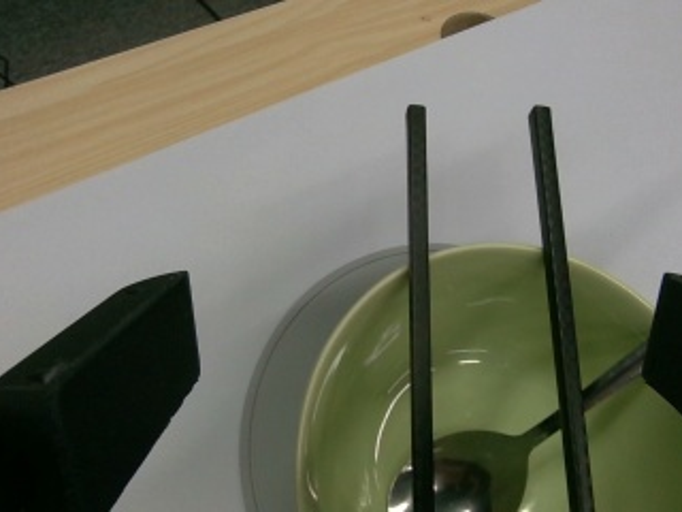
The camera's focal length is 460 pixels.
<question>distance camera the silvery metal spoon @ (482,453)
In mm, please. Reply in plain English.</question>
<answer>Looking through the camera, the silvery metal spoon @ (482,453) is about 149 millimetres away.</answer>
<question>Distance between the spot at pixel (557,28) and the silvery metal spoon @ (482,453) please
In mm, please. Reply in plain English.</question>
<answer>Between the spot at pixel (557,28) and the silvery metal spoon @ (482,453), the distance is 257 millimetres.</answer>
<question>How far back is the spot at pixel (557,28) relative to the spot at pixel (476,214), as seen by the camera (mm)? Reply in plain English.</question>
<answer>In this image, the spot at pixel (557,28) is behind the spot at pixel (476,214) by roughly 51 millimetres.</answer>
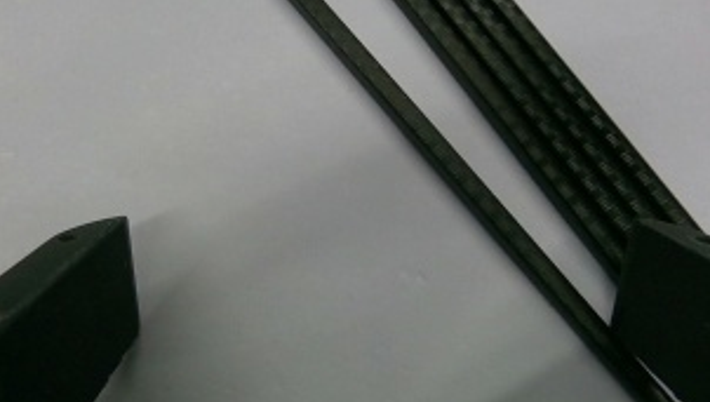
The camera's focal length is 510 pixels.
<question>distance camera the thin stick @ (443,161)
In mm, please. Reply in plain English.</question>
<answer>Looking through the camera, the thin stick @ (443,161) is about 112 millimetres away.</answer>
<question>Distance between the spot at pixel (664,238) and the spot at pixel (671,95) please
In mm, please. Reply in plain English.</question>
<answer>Between the spot at pixel (664,238) and the spot at pixel (671,95), the distance is 58 millimetres.</answer>
